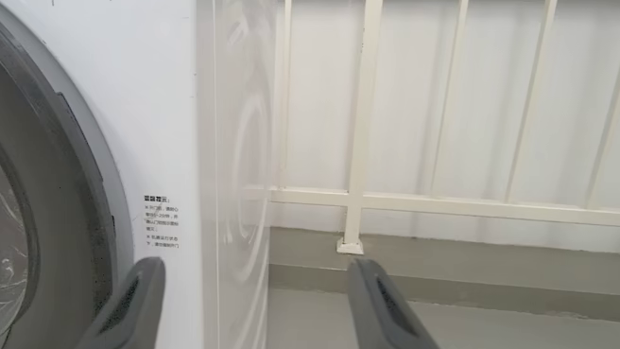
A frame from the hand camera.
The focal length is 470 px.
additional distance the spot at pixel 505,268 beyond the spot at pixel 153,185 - 33.8 inches
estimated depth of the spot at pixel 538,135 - 46.1 inches
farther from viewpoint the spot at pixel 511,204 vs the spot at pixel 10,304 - the spot at pixel 511,204
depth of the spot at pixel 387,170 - 47.4 inches
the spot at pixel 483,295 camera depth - 44.8 inches
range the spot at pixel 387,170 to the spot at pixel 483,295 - 14.3 inches
